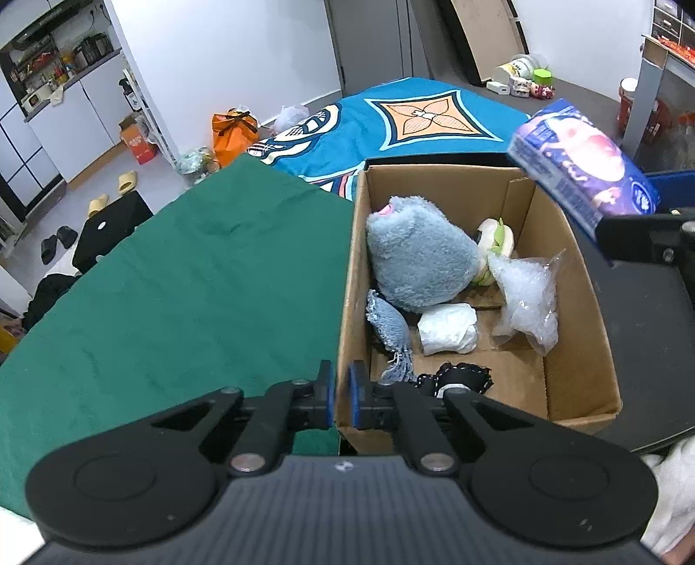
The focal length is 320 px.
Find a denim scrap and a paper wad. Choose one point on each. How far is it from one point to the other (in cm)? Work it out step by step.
Denim scrap: at (389, 324), depth ≈ 19.8 cm
Paper wad: at (448, 328), depth ≈ 21.2 cm
Offset across the image ≈ 4.3 cm
Depth offset = 21.2 - 19.8 = 1.4 cm
Distance = √(offset across the image² + depth offset²) = √(4.3² + 1.4²) = 4.5 cm
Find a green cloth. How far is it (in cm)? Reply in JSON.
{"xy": [183, 296], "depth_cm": 33.1}
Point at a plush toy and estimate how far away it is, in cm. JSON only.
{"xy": [419, 261], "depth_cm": 20.8}
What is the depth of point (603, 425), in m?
0.111
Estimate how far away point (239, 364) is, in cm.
27.3
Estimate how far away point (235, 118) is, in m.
1.055
